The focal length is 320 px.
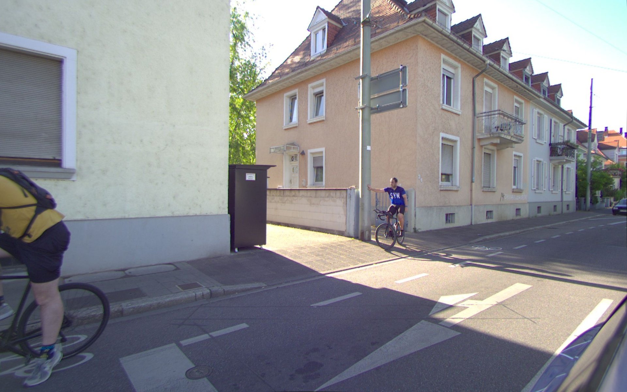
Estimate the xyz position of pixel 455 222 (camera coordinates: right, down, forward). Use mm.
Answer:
(6310, 1241, 13970)

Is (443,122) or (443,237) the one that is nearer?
(443,237)

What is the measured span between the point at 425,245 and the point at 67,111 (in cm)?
886

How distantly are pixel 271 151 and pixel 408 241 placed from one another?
10300mm

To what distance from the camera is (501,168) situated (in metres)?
17.3

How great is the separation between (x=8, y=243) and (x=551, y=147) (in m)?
28.8

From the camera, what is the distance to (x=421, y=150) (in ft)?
40.2

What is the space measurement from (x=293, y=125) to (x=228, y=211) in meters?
11.4

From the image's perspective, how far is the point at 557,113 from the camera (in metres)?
24.0

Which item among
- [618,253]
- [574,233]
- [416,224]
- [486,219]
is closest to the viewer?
[618,253]

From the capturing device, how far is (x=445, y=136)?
13.7 m

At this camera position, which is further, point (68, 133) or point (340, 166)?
point (340, 166)

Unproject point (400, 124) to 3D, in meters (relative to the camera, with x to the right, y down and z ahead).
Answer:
(3.57, -2.53, 12.66)

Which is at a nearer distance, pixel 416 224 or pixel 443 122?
pixel 416 224

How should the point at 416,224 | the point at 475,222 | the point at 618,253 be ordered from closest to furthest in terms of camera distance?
the point at 618,253
the point at 416,224
the point at 475,222

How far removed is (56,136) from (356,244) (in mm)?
6788

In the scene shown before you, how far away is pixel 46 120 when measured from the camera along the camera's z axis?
5.31m

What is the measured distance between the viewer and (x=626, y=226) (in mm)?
15682

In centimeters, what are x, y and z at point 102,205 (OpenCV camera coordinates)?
(-363, 22, 570)

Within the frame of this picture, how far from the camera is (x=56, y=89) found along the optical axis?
539 centimetres

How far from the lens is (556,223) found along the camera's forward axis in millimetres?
16730

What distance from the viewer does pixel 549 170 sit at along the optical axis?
22.8m

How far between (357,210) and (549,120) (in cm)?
2052
